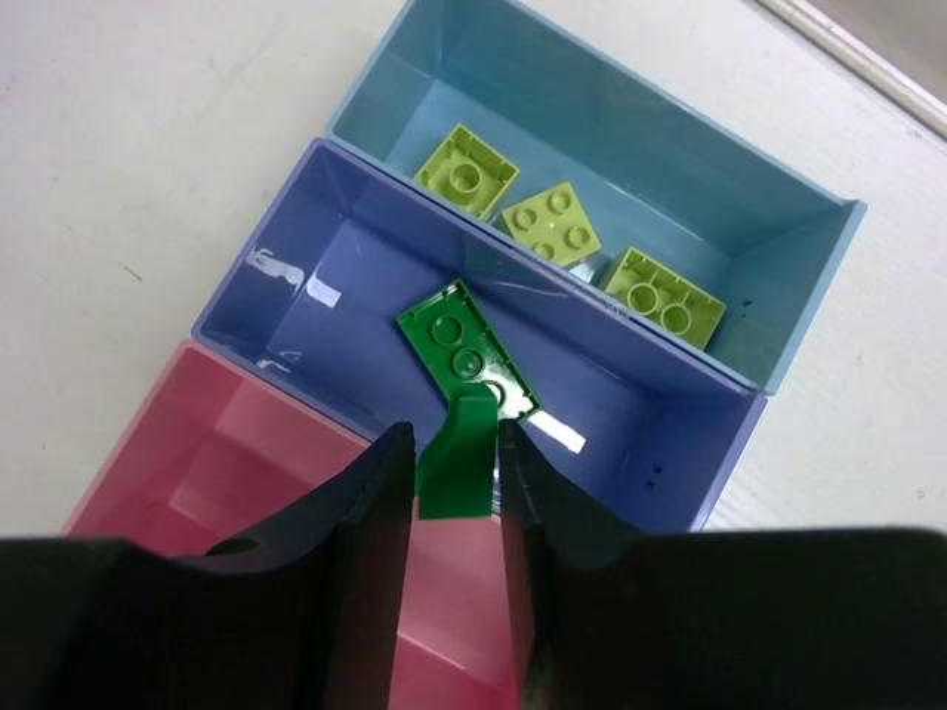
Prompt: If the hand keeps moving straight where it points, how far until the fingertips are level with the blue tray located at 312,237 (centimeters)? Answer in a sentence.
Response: Along the tool axis, the blue tray located at 312,237 sits beyond the tool tip by 9.9 centimeters.

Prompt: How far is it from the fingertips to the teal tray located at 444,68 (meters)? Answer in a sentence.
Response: The straight-line distance between the gripper tips and the teal tray located at 444,68 is 0.174 meters.

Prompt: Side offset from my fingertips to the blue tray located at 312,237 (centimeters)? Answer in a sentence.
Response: Compared with the fingertips, the blue tray located at 312,237 sits off to the side by 5.7 centimeters to the left.

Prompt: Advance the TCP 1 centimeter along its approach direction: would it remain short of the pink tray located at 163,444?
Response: yes

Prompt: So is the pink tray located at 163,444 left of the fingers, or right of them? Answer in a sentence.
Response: From the hand's current position, the pink tray located at 163,444 is to the left.

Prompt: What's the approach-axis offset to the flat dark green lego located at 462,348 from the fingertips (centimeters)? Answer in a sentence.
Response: Measured along the approach axis, the fingertips are short of the flat dark green lego located at 462,348 by 7.7 centimeters.

